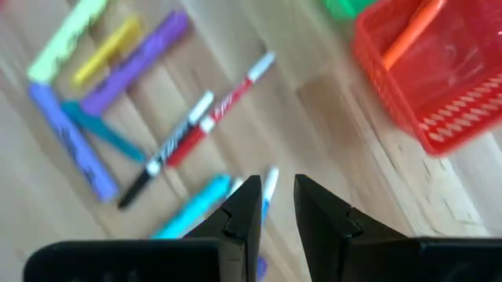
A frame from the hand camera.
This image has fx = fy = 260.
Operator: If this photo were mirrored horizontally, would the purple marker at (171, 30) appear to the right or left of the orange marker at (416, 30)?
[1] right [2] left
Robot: [1]
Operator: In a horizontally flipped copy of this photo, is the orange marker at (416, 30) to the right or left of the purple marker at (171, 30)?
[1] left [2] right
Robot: [1]
